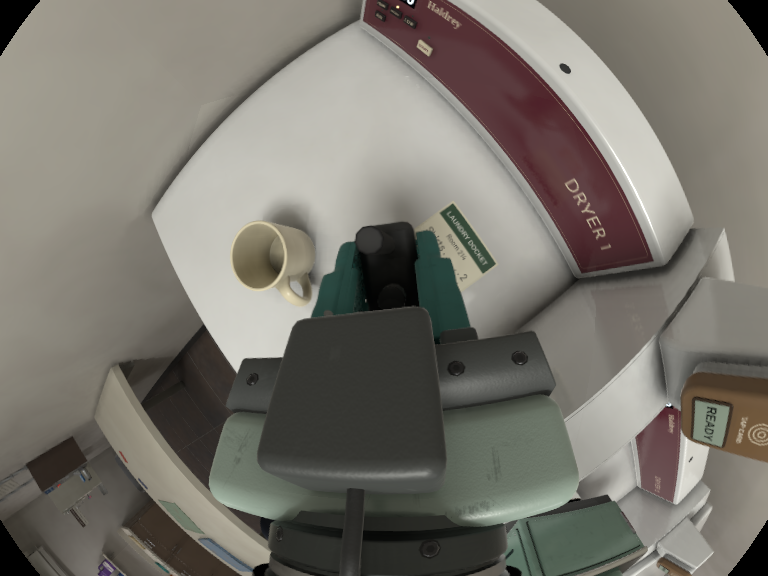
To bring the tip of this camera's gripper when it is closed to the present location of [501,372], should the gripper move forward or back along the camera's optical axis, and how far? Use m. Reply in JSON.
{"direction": "back", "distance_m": 0.095}

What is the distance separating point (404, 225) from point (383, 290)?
37 mm

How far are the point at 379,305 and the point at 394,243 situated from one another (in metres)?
0.032

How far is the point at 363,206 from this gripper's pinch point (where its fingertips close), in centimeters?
21.8

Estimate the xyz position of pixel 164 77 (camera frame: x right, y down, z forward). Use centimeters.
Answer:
(-31.0, -29.7, 20.5)

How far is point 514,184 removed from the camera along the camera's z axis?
32.5 centimetres

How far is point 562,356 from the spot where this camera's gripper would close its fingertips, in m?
0.212

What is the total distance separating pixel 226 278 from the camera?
39.0cm

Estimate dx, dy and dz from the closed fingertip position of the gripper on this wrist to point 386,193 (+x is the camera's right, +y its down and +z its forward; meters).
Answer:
(0.000, -0.108, 0.190)

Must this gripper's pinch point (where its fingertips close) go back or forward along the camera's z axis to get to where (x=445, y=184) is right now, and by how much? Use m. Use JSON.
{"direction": "forward", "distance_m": 0.179}

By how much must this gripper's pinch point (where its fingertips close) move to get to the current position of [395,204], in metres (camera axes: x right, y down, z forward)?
(0.012, -0.092, 0.190)

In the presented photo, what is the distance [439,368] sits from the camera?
0.068m

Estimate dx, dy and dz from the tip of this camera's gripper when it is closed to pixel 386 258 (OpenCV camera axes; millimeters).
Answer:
(-2, 3, -14)

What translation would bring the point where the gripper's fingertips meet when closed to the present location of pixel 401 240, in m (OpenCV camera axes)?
(0.006, -0.006, -0.017)

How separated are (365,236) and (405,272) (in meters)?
0.058

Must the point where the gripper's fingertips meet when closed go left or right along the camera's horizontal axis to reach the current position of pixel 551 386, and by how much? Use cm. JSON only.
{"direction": "right", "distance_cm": 3.8}

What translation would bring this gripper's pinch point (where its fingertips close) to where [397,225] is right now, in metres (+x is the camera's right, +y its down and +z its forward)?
(0.004, -0.015, -0.016)

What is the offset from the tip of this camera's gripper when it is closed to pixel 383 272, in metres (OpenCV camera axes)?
(-0.004, 0.010, -0.013)

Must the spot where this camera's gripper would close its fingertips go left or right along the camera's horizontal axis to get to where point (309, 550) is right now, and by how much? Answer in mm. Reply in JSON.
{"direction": "left", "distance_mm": 18}

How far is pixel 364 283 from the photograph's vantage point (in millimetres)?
149
